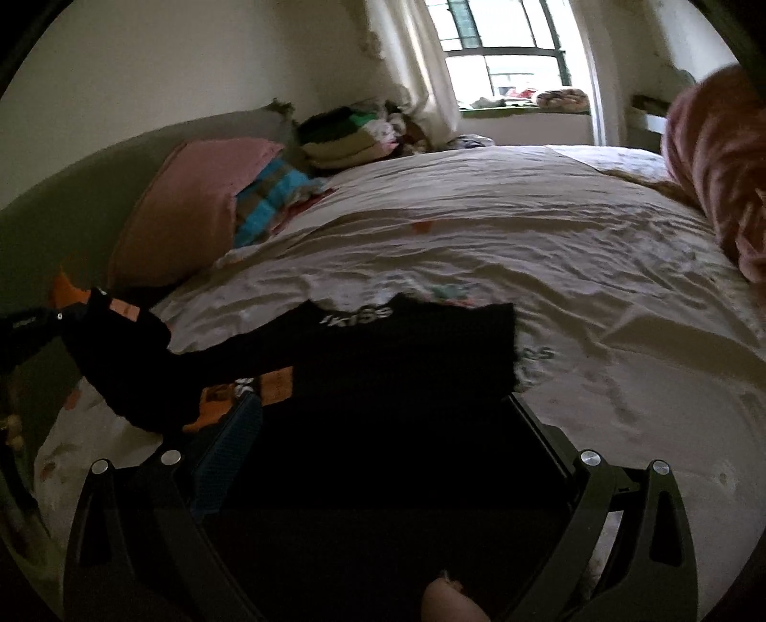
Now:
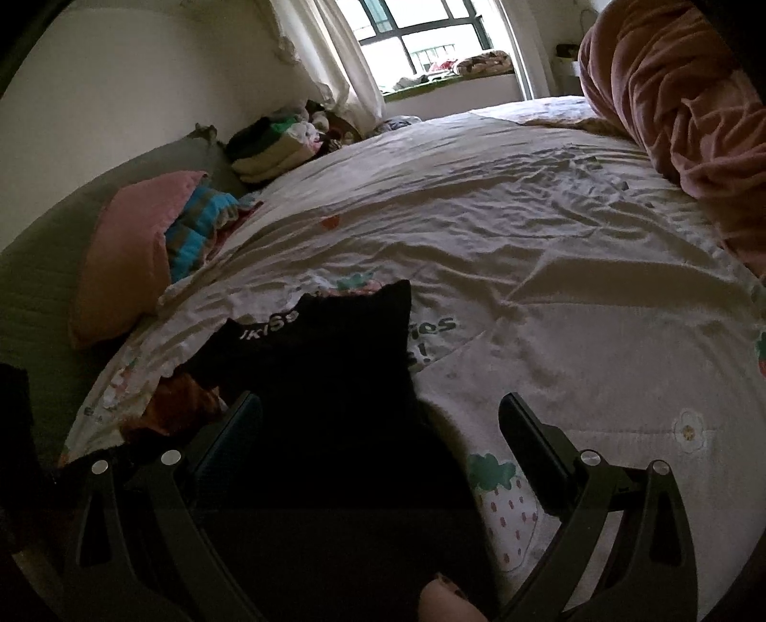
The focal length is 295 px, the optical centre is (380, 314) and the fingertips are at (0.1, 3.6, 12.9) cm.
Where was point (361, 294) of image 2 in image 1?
[461, 306]
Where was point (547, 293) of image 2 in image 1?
[632, 342]
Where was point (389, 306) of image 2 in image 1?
[494, 325]
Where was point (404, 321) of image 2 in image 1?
[514, 342]
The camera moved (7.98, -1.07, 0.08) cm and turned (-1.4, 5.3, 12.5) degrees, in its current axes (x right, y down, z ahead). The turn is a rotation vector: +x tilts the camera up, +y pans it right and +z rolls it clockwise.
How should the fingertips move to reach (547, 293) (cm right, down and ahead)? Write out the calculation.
Same point in image 1: (632, 342)
Lens distortion: too large to triangulate
Estimated depth ≈ 23.4 cm
Right of the camera ≈ 15.0 cm
Down from the camera ≈ -2.0 cm
From the fingertips = (right, down, depth) - fingertips = (15.0, -2.0, 23.4) - (0.1, 3.6, 12.9) = (14.9, -5.6, 10.5) cm
Would the fingertips close on that exact spot? no
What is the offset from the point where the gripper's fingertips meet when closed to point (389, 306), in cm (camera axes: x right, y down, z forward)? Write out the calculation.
Same point in image 1: (494, 325)
Lens distortion: too large to triangulate
Estimated depth ≈ 28.0 cm
Right of the camera = (x - centre x) · depth / focal length = (389 - 380) · 28.0 / 295 = 0.9 cm
Down from the camera = (y - centre y) · depth / focal length = (306 - 314) · 28.0 / 295 = -0.8 cm
From the fingertips = (right, down, depth) - fingertips = (0.9, -0.8, 28.0) - (0.1, 3.6, 12.9) = (0.8, -4.4, 15.1) cm
Would the fingertips close on that exact spot? no
